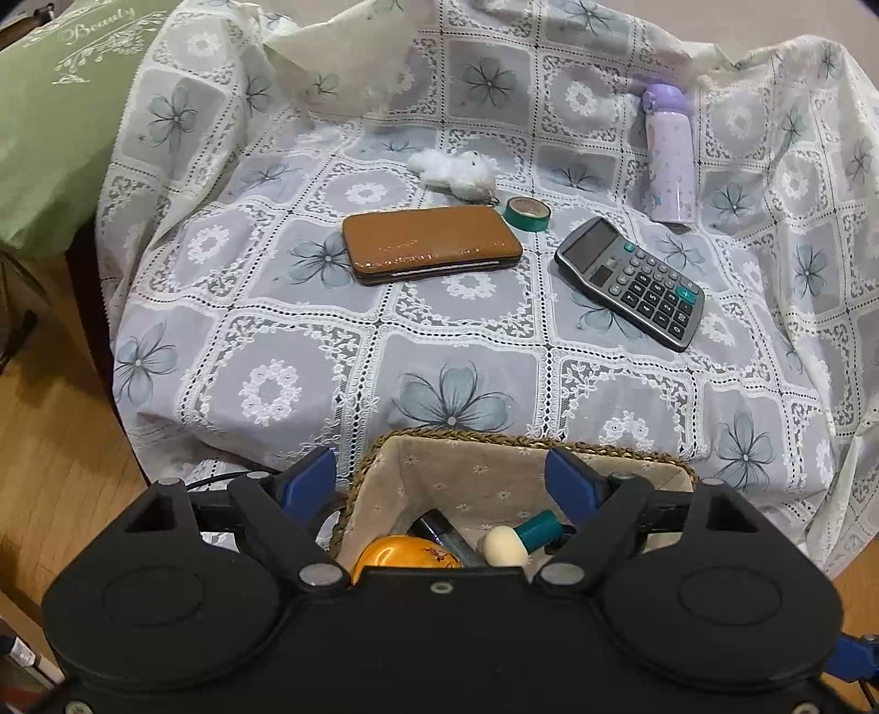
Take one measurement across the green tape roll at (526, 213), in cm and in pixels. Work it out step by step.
Actual span ≈ 4.6 cm
Edge pixels: (504, 208), (549, 220)
Apparent span = √((549 − 504)² + (220 − 208)²) = 47 px
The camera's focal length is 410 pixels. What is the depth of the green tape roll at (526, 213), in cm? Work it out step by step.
Depth = focal length × actual span ÷ apparent span = 410 × 4.6 ÷ 47 = 40.1 cm
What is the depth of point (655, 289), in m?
0.332
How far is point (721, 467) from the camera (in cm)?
24.5
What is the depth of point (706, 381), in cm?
27.0
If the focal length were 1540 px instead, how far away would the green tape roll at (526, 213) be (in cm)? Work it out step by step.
Depth = focal length × actual span ÷ apparent span = 1540 × 4.6 ÷ 47 = 150.7 cm
